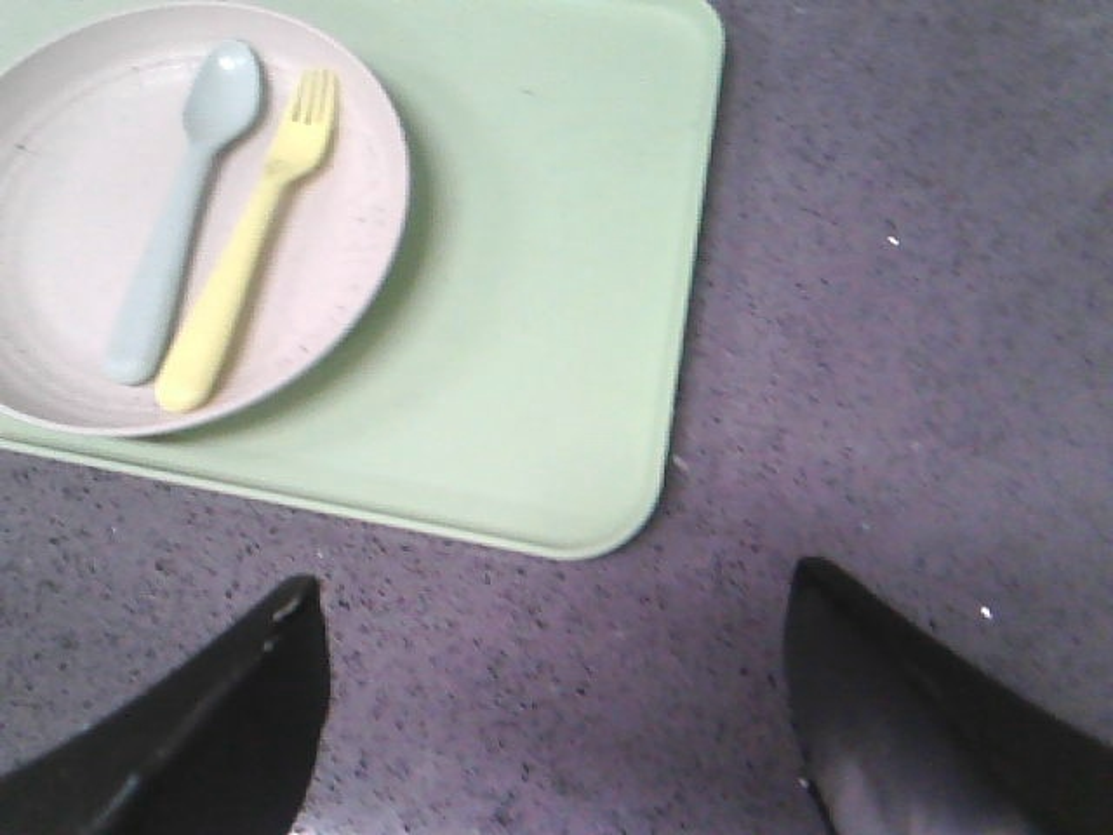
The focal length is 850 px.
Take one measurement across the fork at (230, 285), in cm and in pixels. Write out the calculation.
Physical size ≈ 16.4 cm
Edge pixels: (170, 412), (333, 73)
Size in pixels = √((333 − 170)² + (412 − 73)²) = 376 px
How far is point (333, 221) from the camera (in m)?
0.362
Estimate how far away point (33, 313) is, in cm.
34.7
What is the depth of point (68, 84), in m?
0.376
